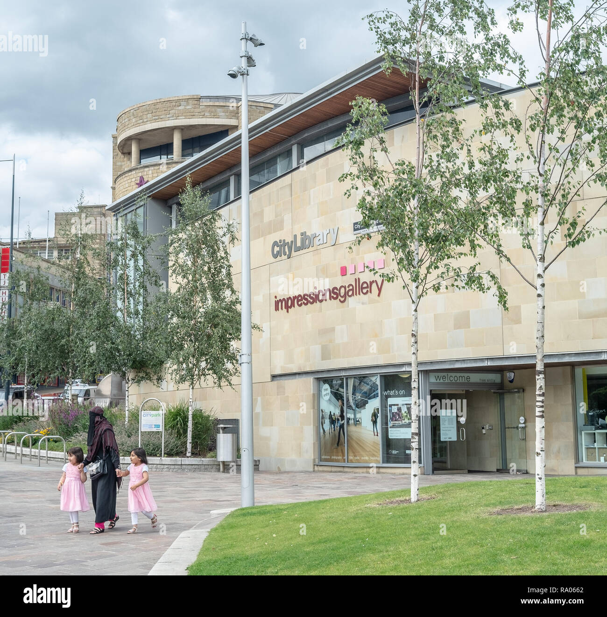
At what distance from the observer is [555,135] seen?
18.9 metres

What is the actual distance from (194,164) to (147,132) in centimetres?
1803

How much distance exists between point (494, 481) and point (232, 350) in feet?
42.7

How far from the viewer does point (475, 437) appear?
23000mm

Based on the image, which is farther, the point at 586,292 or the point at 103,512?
the point at 586,292

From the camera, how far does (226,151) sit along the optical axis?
30.8 metres

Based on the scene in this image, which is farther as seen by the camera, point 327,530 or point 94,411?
point 94,411

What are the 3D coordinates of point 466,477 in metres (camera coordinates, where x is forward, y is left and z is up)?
(20.20, -4.38, -4.52)

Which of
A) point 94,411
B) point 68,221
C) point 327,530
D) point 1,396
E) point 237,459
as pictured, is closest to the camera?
point 327,530

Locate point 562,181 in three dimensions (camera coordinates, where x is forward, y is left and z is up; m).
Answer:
(17.64, -6.07, 2.97)

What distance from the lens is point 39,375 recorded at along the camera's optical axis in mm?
35719

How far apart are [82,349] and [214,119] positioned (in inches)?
997

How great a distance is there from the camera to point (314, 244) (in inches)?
995

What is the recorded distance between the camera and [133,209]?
38.1 meters

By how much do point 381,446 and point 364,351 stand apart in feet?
9.48

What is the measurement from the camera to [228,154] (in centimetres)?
3097

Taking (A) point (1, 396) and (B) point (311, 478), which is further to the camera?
(A) point (1, 396)

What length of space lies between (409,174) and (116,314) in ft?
59.4

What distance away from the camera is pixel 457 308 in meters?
20.8

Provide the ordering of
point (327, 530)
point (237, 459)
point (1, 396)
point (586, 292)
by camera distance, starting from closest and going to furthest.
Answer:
point (327, 530)
point (586, 292)
point (237, 459)
point (1, 396)

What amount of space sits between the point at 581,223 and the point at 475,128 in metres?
4.12

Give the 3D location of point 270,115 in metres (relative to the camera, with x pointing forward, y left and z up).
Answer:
(27.19, 1.19, 6.97)

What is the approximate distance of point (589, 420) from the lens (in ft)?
64.8
